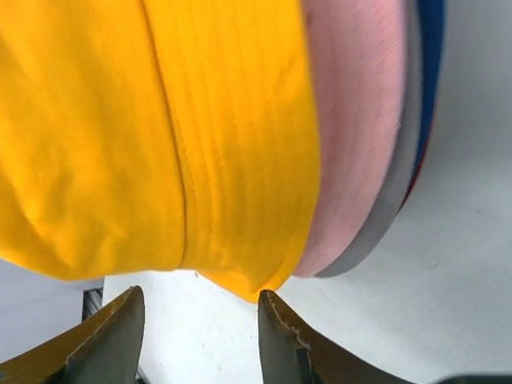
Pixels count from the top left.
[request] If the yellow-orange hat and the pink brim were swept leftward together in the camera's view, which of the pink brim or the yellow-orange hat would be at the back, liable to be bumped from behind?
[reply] the pink brim
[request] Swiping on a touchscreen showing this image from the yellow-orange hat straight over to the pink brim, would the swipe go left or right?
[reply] right
